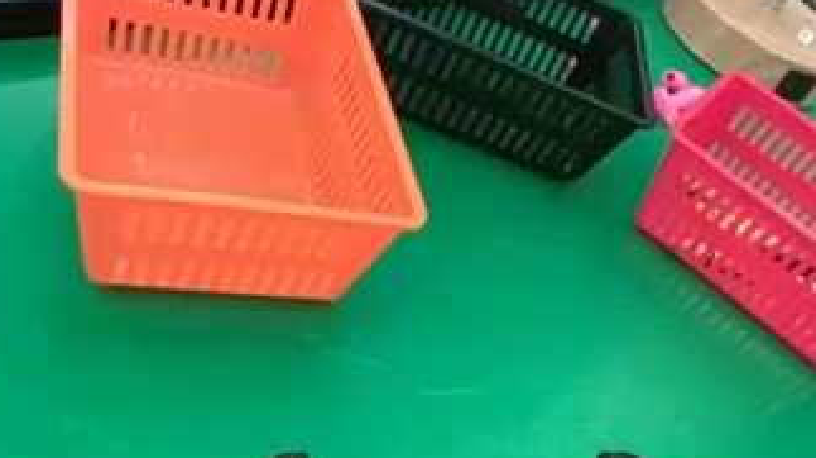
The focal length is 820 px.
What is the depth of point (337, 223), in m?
0.269
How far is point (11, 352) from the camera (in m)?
0.258
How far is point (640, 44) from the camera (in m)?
0.427
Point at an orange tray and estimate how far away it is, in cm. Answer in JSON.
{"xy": [236, 130], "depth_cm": 35.3}
